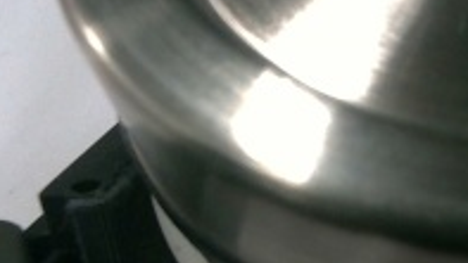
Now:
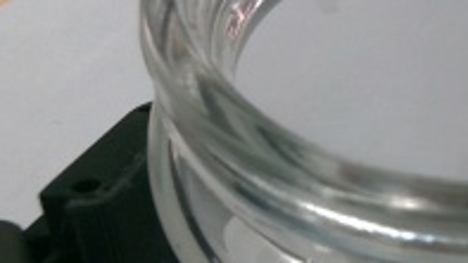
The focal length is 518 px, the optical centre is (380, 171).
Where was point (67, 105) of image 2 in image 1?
out of view
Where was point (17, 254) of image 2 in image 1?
on the gripper
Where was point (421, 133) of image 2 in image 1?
[36, 120]
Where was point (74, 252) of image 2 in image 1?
on the gripper
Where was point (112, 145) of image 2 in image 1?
on the gripper
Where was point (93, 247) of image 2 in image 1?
on the gripper
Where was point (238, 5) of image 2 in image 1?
out of view
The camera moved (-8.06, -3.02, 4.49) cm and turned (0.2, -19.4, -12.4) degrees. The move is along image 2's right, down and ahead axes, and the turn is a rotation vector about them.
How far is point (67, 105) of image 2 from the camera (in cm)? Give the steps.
Match in image 1: out of view, so can't triangulate
Depth ≈ 23.1 cm
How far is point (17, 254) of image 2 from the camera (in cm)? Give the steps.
Match in image 1: it moves with the camera, so can't triangulate
Depth ≈ 6.6 cm
